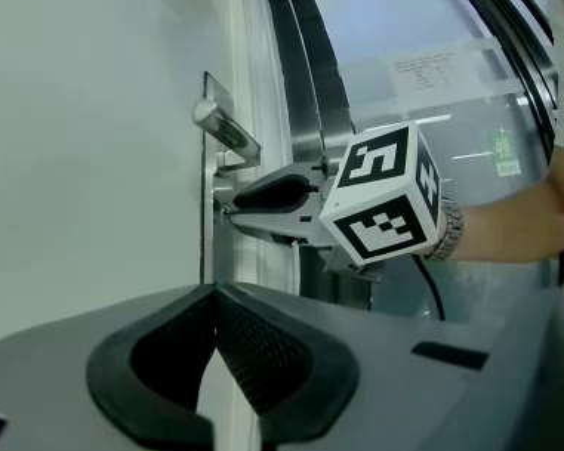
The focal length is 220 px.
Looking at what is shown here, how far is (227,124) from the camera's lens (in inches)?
6.78

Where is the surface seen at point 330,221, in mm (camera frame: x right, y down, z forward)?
(34, -3, 161)

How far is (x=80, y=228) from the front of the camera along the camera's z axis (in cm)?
10.7

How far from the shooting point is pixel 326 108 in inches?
28.26

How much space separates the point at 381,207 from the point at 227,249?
7.76 inches

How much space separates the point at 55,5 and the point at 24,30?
0.038 metres

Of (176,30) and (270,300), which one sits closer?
(270,300)

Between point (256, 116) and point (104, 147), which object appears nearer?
point (104, 147)

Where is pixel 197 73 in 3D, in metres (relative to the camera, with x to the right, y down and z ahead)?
(-0.100, -0.198, 0.232)

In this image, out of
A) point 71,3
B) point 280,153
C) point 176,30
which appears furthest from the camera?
point 280,153

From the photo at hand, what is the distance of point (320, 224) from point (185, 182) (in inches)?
5.50

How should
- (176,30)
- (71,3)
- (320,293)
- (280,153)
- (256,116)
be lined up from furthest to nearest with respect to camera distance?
(320,293) > (280,153) > (256,116) > (176,30) > (71,3)

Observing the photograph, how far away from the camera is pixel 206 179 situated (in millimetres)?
247

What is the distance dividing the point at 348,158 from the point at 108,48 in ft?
0.731

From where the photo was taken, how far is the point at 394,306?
2.236 ft

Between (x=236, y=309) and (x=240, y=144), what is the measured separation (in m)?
0.163

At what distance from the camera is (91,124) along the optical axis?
0.348ft

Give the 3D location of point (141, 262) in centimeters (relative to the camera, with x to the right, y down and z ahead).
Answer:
(-11.1, 3.5, 16.0)

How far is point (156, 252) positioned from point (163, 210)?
1.53 inches

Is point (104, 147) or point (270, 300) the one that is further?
point (104, 147)

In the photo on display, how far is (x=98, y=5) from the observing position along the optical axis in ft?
0.276

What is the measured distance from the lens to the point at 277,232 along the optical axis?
8.59 inches

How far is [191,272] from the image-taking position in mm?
226
